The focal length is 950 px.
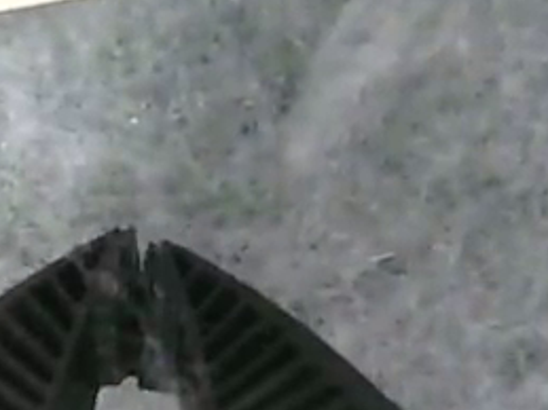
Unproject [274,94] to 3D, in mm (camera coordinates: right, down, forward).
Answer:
(0, -14, 121)

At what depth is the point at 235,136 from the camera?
0.402ft

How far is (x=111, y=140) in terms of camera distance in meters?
0.122

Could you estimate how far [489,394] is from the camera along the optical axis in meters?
0.137

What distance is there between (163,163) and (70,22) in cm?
2.2

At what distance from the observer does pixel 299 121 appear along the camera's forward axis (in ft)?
0.400

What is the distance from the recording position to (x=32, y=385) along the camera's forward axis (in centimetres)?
9.8

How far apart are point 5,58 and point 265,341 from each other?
48 mm

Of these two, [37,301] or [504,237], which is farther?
[504,237]

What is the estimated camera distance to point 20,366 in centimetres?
10.0

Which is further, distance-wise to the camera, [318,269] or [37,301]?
[318,269]

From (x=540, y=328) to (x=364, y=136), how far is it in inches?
1.44

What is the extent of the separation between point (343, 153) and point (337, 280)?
0.69 inches

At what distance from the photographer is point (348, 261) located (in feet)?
0.422

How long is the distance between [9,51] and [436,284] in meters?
0.064

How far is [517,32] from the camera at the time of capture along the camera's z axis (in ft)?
0.393

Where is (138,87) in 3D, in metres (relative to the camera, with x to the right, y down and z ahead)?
(-0.017, -0.015, 0.120)

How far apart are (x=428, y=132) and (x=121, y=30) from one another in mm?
41

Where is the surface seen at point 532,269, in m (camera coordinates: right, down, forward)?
(0.034, 0.008, 0.131)

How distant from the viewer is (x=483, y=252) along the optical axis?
0.129 m
